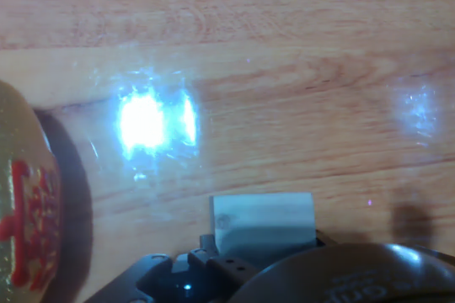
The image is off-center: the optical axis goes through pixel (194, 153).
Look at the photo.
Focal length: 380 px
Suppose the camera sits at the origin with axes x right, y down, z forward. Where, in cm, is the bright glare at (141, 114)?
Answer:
(-3.7, -2.7, 26.4)
